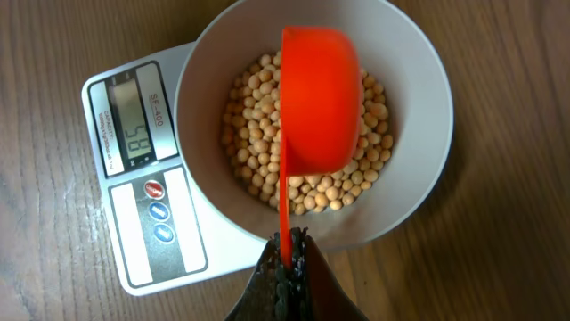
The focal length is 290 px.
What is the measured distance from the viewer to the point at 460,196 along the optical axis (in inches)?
7.94

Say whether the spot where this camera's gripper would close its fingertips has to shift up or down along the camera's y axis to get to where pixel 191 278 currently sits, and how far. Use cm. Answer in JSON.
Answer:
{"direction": "down", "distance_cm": 4.0}

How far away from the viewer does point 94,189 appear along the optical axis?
20.6 centimetres

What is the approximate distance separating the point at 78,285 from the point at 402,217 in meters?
0.217

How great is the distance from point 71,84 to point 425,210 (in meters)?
0.275

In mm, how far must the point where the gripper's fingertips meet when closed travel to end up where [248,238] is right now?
87

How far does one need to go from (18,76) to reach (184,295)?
20.6cm

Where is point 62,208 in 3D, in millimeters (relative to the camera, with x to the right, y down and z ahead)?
(-157, 35, 205)

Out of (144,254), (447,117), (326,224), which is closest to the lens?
(447,117)

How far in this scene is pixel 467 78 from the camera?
0.211 metres

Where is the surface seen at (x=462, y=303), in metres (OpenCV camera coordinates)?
(0.122, 0.098, 0.193)

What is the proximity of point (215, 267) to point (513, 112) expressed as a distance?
0.233m

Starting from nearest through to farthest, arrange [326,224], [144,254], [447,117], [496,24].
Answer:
[447,117], [326,224], [144,254], [496,24]

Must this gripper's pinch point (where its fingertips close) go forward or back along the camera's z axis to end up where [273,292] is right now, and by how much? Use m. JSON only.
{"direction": "back", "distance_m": 0.027}

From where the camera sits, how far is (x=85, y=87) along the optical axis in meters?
0.200

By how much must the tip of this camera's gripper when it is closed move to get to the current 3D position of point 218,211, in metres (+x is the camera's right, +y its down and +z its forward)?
(-0.026, -0.013, 0.023)

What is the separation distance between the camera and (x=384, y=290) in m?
0.195

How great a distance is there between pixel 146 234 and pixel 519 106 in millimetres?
275

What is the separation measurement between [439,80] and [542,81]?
0.152 metres

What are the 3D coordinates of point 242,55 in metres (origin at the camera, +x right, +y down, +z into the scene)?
(-0.021, -0.055, 0.153)

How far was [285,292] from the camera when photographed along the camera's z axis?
68 millimetres

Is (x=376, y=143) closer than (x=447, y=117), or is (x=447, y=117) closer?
(x=447, y=117)

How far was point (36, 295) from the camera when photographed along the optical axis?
199 mm

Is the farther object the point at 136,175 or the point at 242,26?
the point at 136,175

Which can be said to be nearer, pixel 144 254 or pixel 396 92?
pixel 396 92

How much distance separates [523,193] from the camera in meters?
0.201

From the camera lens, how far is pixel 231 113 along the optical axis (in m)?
0.161
